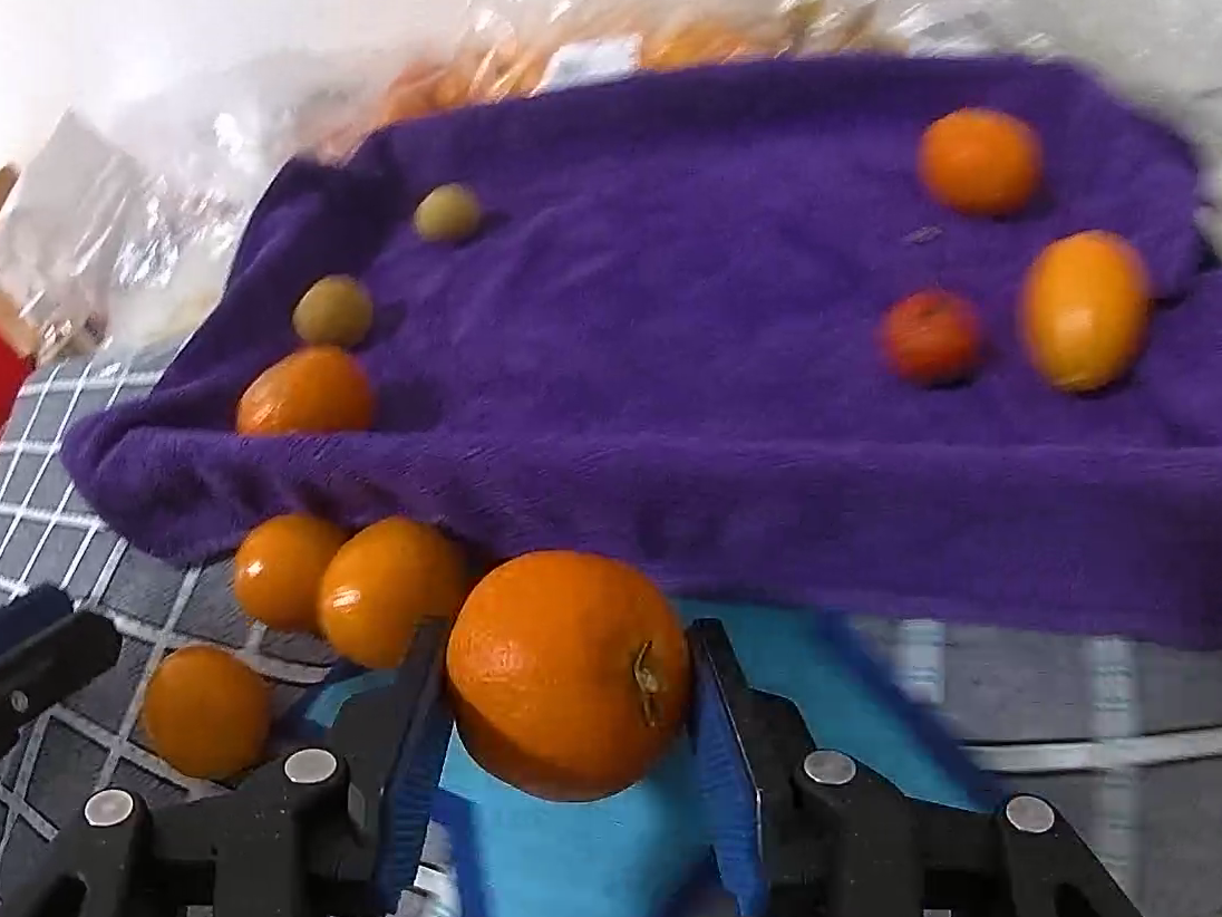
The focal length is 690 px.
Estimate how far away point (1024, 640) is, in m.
0.112
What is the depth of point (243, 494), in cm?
17.4
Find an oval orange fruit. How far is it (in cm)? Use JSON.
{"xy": [565, 656], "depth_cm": 9.3}
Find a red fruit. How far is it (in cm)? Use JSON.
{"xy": [931, 339], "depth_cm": 14.1}
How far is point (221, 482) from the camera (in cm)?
17.3
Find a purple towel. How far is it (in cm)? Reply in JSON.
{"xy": [646, 369], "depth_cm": 18.6}
